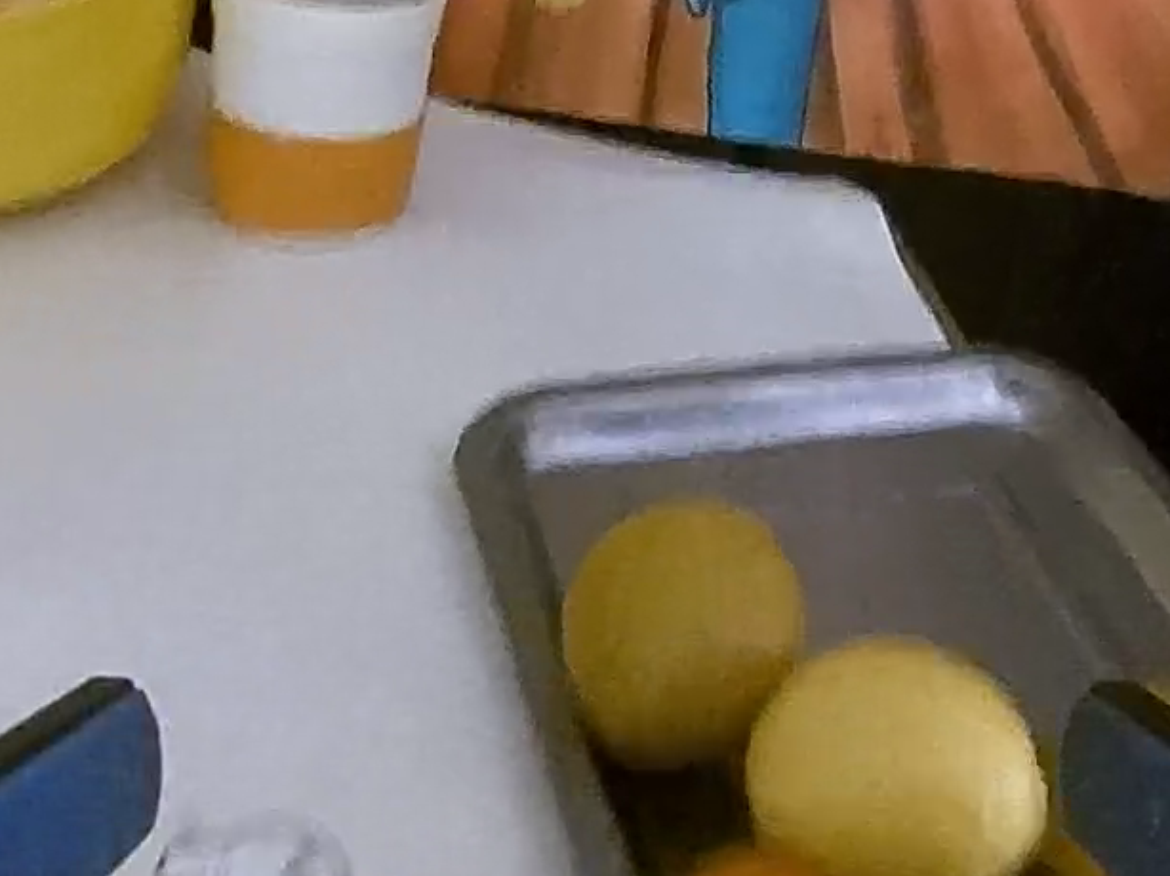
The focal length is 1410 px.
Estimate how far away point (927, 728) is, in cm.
26.9
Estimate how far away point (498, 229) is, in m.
0.535
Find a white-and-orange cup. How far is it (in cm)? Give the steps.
Pixel: (324, 98)
Opposite edges: (210, 68), (429, 74)
Span in the image = √((429 − 210)² + (74 − 68)²) = 219 px
Physical span ≈ 7.7 cm
Depth = focal length × physical span ÷ span in the image = 1410 × 7.7 ÷ 219 = 49.6 cm
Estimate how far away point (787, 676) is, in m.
0.301
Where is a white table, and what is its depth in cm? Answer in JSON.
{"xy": [143, 402], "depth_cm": 40.3}
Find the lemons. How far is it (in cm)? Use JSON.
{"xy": [896, 806], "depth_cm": 26.4}
